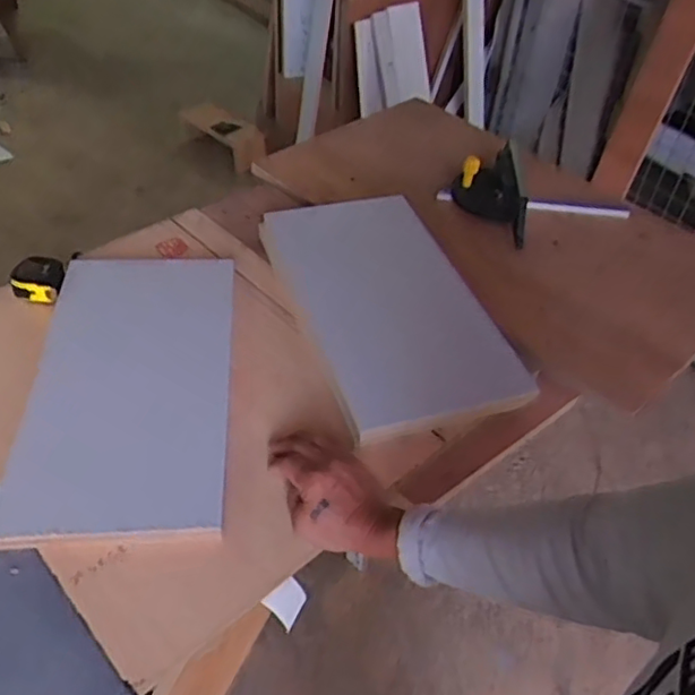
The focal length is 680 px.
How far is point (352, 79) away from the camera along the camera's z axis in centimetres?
207.3

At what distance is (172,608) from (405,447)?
28.4 cm

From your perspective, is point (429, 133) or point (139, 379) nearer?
point (139, 379)

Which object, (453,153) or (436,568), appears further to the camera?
(453,153)

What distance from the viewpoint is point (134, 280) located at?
0.88m

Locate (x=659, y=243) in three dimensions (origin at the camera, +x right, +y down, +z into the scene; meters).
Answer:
(0.463, -0.154, 1.007)

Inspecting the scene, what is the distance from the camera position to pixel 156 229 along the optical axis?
3.305 feet

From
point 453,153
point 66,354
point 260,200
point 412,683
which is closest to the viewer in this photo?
point 66,354

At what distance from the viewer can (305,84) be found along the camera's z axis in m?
2.27

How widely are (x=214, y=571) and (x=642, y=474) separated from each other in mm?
1589

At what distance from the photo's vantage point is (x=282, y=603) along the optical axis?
66.7 cm

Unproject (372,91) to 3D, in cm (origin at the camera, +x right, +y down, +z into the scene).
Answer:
(7.6, -76.0, 201.2)

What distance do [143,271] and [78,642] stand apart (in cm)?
46.6

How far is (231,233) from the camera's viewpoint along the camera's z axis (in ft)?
3.30

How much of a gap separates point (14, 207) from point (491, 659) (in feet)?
6.39

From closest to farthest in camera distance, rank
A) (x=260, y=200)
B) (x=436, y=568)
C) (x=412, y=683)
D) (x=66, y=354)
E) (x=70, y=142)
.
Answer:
1. (x=436, y=568)
2. (x=66, y=354)
3. (x=260, y=200)
4. (x=412, y=683)
5. (x=70, y=142)

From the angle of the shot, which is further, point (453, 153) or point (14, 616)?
point (453, 153)

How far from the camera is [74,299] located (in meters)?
0.85

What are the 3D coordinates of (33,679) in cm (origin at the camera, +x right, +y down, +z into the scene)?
(-26.6, 28.2, 57.5)

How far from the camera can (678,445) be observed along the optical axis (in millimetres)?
1939

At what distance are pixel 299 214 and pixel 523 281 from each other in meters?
0.34

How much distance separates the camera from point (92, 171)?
8.384 feet

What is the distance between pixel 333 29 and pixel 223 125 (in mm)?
605
